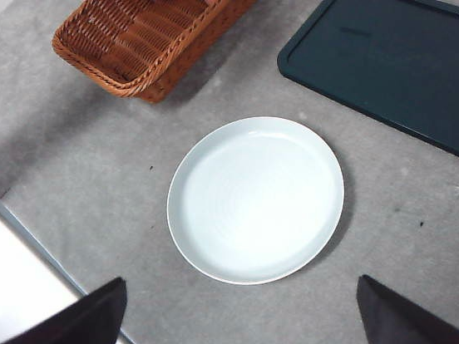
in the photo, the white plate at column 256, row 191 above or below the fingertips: above
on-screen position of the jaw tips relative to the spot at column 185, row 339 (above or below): above
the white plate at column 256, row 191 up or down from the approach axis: down
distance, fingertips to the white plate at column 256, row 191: 27.8 cm
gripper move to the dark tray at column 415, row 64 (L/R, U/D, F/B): right: 18.7 cm, up: 6.0 cm, forward: 32.6 cm
